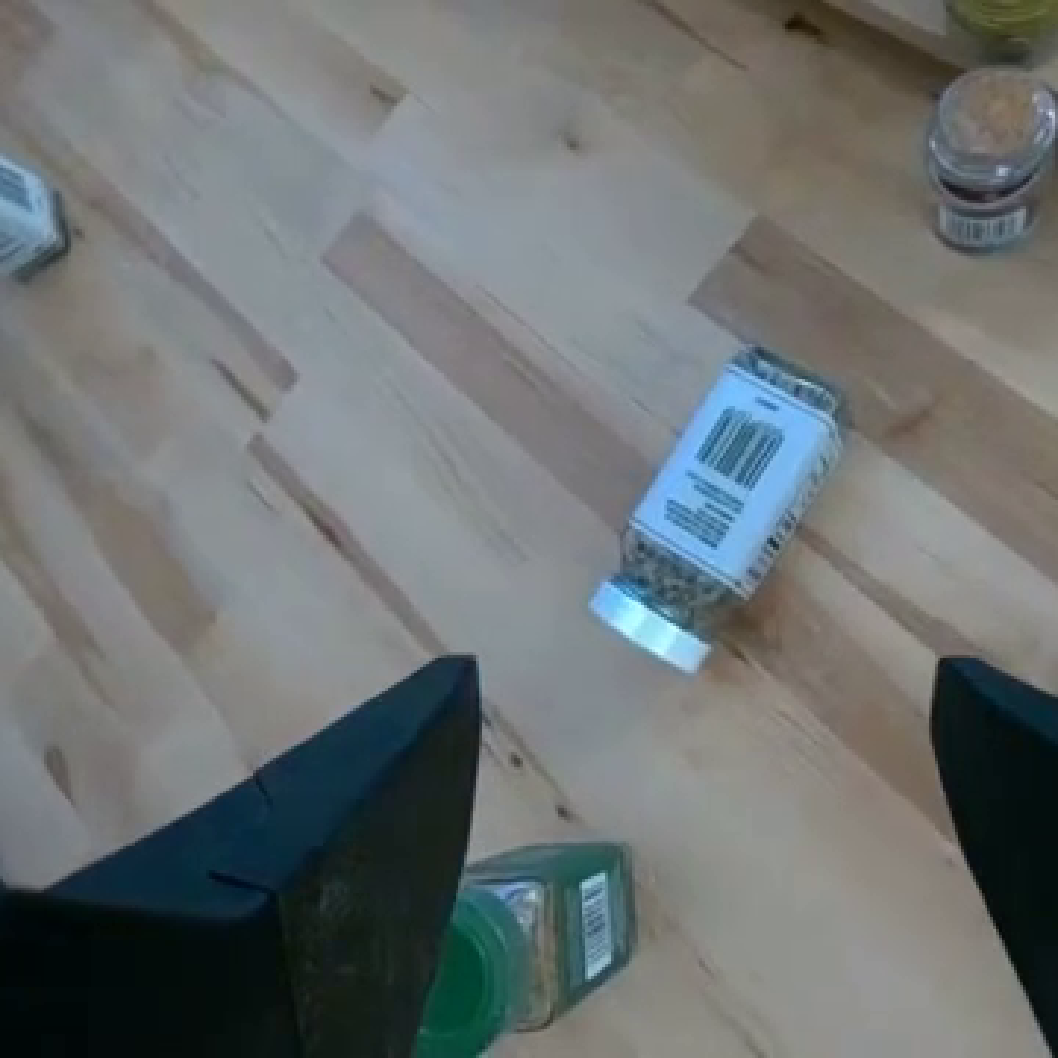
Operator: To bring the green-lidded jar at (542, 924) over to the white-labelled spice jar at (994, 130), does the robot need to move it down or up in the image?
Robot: up
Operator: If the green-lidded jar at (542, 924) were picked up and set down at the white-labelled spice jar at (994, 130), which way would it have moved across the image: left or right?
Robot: right
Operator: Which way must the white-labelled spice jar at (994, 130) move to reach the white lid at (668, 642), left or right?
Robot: left
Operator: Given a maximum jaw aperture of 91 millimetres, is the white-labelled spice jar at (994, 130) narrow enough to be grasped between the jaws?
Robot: yes
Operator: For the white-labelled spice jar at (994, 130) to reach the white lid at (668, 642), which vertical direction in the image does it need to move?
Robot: down
